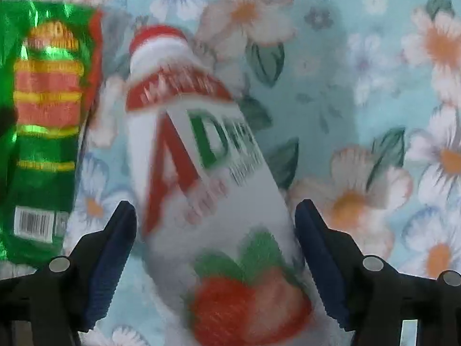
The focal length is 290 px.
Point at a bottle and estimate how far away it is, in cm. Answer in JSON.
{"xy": [245, 337], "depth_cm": 8.3}
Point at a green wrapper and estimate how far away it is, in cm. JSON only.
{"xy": [29, 57], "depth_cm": 16.8}
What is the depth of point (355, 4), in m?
0.141
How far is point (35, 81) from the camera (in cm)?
17.0
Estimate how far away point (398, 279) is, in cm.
6.5
